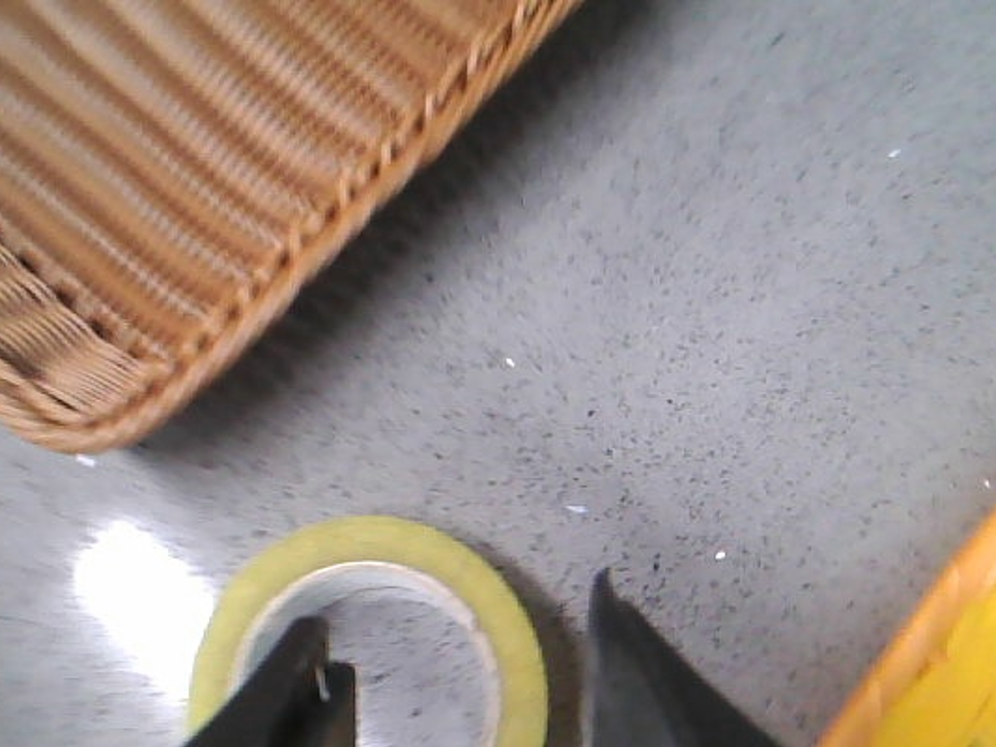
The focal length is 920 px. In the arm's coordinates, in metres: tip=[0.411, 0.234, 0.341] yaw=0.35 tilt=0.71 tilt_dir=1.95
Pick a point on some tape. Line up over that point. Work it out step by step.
Tape: pixel (333, 559)
Where the gripper would land: (485, 729)
Error right in the image: about -0.046 m
Error up in the image: about 0.051 m
Image right, in the arm's axes = (cos(yaw), sin(yaw)) = (cos(0.35), sin(0.35)) = (0.939, 0.343)
Image up, in the arm's axes = (-sin(yaw), cos(yaw)) = (-0.343, 0.939)
Move = error right * image right + error up * image up = -0.046 * (0.939, 0.343) + 0.051 * (-0.343, 0.939) = (-0.061, 0.032) m
New position = tip + move = (0.411, 0.234) + (-0.061, 0.032) = (0.350, 0.266) m
Length of the move = sqrt((-0.061)^2 + 0.032^2) = 0.069 m
Lined up before the move (within 0.02 m)? 0.069 >= 0.02, so no
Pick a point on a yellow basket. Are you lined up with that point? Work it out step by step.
Yellow basket: pixel (940, 742)
Where the gripper would land: (485, 729)
Error right in the image: about 0.136 m
Error up in the image: about -0.006 m
Image right, in the arm's axes = (cos(yaw), sin(yaw)) = (cos(0.35), sin(0.35)) = (0.939, 0.343)
Image up, in the arm's axes = (-sin(yaw), cos(yaw)) = (-0.343, 0.939)
Move = error right * image right + error up * image up = 0.136 * (0.939, 0.343) + (-0.006) * (-0.343, 0.939) = (0.130, 0.041) m
New position = tip + move = (0.411, 0.234) + (0.130, 0.041) = (0.541, 0.275) m
Length of the move = sqrt(0.130^2 + 0.041^2) = 0.136 m
Lined up (within 0.02 m)? 0.136 >= 0.02, so no
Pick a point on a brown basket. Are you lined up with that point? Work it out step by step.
Brown basket: pixel (105, 185)
Where the gripper would land: (485, 729)
Error right in the image: about -0.143 m
Error up in the image: about 0.207 m
Image right, in the arm's axes = (cos(yaw), sin(yaw)) = (cos(0.35), sin(0.35)) = (0.939, 0.343)
Image up, in the arm's axes = (-sin(yaw), cos(yaw)) = (-0.343, 0.939)
Move = error right * image right + error up * image up = -0.143 * (0.939, 0.343) + 0.207 * (-0.343, 0.939) = (-0.205, 0.145) m
New position = tip + move = (0.411, 0.234) + (-0.205, 0.145) = (0.206, 0.379) m
Length of the move = sqrt((-0.205)^2 + 0.145^2) = 0.251 m
Lined up (within 0.02 m)? 0.251 >= 0.02, so no
